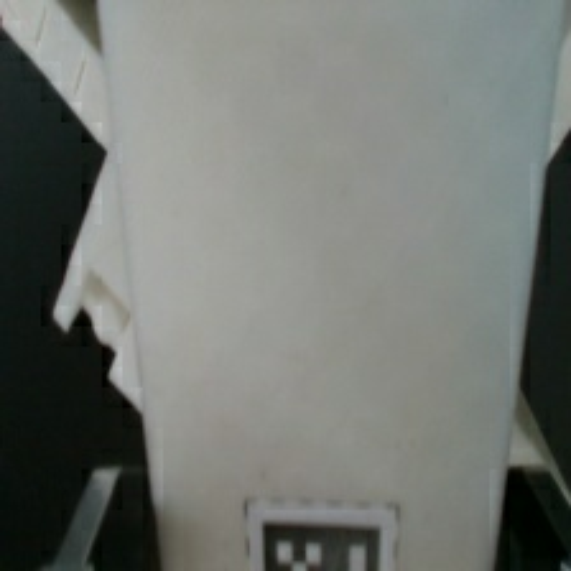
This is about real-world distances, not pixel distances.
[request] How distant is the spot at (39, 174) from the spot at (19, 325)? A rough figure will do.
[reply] Approx. 61 mm.
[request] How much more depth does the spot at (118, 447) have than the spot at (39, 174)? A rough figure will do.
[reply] Approx. 42 mm.
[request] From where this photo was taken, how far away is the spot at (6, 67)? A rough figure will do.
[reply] Approx. 210 mm.
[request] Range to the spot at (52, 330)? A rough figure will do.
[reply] Approx. 249 mm.
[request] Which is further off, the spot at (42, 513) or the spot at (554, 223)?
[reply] The spot at (42, 513).
